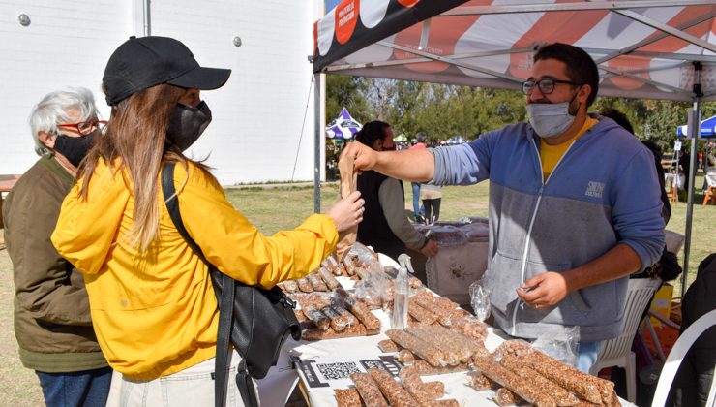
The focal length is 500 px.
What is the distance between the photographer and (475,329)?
8.04 ft

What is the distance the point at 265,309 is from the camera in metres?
1.72

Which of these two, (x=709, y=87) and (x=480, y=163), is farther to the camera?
(x=709, y=87)

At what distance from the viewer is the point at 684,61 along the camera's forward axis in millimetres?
5277

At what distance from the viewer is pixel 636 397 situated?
361 cm

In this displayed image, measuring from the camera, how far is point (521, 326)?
7.64ft

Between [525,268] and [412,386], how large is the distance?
2.61ft

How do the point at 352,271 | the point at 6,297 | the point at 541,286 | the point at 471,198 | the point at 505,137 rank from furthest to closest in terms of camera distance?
1. the point at 471,198
2. the point at 6,297
3. the point at 352,271
4. the point at 505,137
5. the point at 541,286

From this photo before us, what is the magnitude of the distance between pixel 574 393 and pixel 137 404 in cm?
149

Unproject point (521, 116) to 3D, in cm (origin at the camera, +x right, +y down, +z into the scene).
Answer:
(1327, -705, 4109)

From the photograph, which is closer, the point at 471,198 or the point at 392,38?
the point at 392,38

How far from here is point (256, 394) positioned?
176 centimetres

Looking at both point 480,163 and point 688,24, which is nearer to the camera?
point 480,163

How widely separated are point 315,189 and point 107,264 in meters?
3.49

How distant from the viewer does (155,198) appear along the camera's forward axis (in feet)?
4.78

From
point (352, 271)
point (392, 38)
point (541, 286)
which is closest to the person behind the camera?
point (541, 286)

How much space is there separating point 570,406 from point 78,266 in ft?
5.44

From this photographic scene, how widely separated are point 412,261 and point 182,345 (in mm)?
4015

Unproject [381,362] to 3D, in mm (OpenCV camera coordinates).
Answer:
(104, 698, 2215)

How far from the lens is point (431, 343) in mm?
2223

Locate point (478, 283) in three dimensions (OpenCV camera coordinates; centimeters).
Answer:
(69, 46, 289)

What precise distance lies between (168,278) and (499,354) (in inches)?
52.1

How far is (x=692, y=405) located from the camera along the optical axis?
2.63 meters
